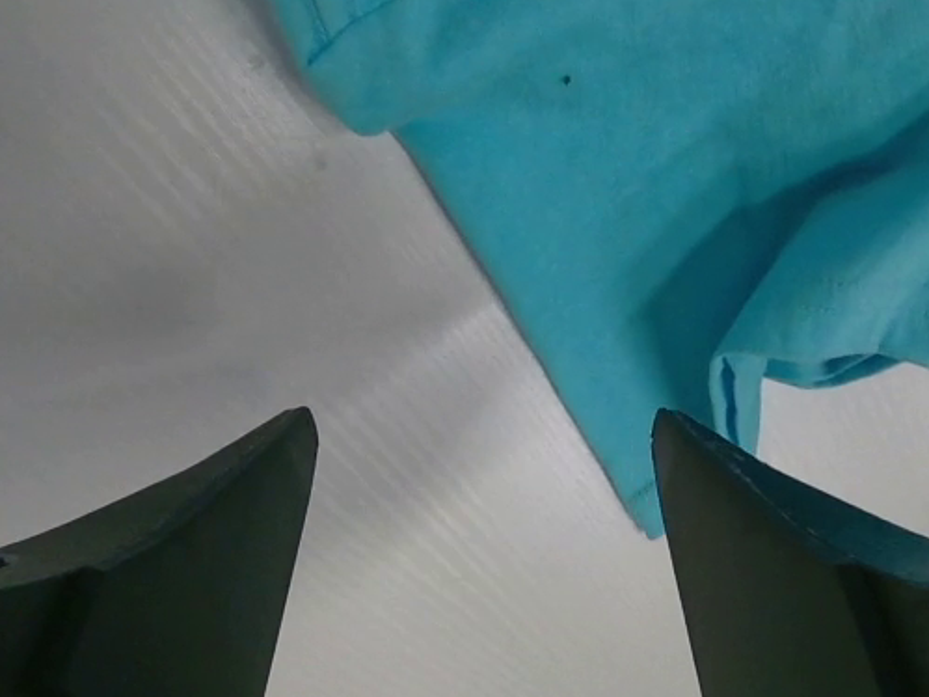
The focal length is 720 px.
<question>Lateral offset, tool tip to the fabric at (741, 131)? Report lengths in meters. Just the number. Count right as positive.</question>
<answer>0.069</answer>
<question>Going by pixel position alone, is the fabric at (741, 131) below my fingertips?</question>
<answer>no</answer>
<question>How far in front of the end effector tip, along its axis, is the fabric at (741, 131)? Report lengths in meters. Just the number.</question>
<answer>0.078</answer>
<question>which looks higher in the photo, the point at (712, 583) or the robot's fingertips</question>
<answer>the robot's fingertips</answer>
